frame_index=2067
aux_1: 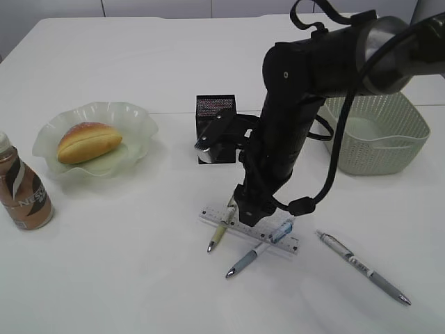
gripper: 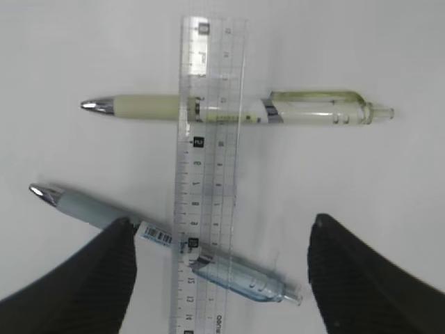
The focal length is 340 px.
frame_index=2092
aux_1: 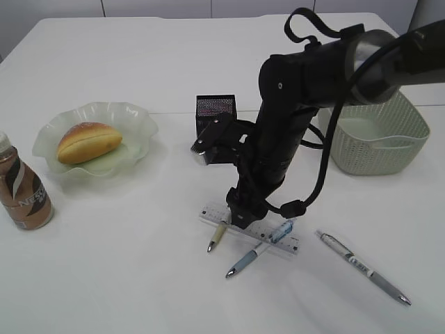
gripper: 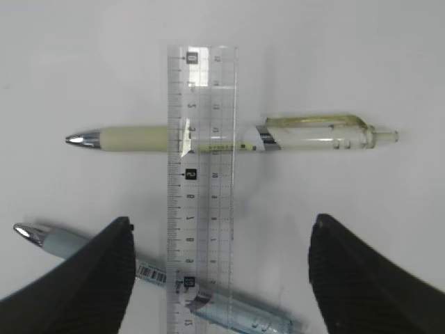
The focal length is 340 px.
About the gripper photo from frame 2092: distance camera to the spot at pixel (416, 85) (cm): 16
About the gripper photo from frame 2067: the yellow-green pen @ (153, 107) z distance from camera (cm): 16
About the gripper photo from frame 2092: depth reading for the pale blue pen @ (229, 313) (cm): 16
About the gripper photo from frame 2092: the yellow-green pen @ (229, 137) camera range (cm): 15
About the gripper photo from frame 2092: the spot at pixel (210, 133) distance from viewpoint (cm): 15
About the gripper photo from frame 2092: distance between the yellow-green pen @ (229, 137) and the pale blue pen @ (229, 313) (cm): 8
